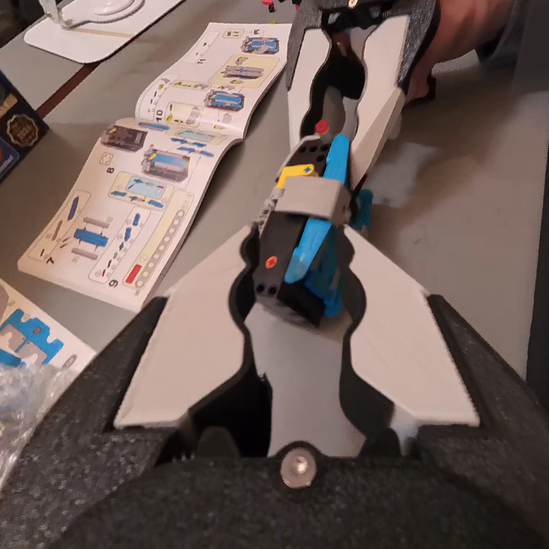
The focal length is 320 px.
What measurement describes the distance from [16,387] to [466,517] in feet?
0.817

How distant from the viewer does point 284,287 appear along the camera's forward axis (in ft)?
0.556

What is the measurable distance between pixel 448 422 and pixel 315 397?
0.148 metres

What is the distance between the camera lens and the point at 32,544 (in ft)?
0.171

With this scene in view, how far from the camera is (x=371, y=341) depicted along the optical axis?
78 mm

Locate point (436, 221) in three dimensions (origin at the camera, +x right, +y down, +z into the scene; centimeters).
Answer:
(12.6, -4.1, 23.4)

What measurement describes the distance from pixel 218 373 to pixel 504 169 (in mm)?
282

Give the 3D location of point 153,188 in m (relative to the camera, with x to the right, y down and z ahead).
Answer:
(-0.103, -0.076, 0.290)

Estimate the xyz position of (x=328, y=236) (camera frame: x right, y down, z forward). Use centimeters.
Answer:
(3.2, -2.1, 17.7)

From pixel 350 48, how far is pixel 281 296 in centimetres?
19.2

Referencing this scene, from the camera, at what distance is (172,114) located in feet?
1.087

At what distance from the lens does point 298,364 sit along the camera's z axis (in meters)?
0.211

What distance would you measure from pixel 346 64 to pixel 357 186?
0.312 feet

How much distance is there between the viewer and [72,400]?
71 millimetres

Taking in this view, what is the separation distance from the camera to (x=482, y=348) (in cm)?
7.4

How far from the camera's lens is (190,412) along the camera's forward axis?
67 millimetres

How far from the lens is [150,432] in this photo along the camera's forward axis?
2.53 inches
